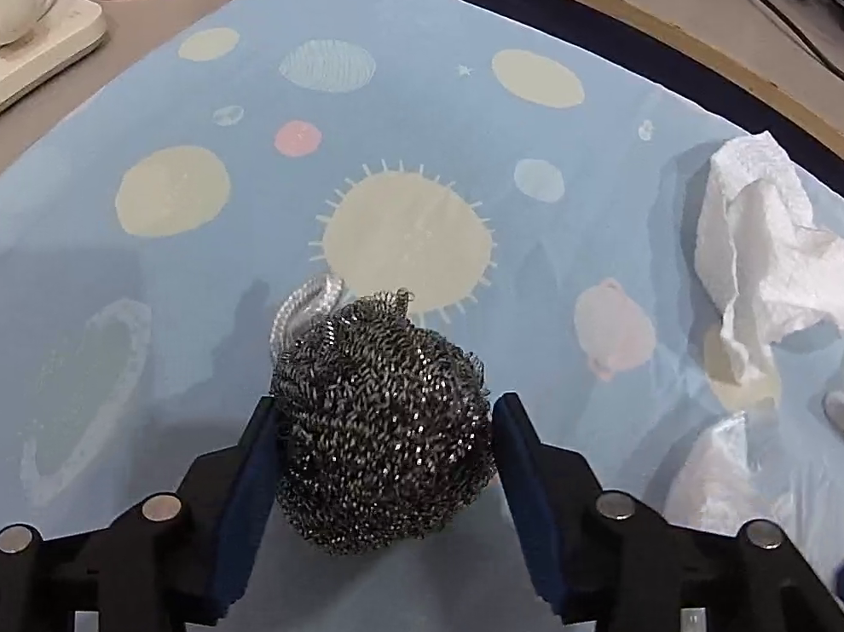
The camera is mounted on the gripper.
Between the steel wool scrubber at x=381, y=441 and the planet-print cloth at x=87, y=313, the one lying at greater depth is the planet-print cloth.
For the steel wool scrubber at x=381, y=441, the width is 1.8 inches.
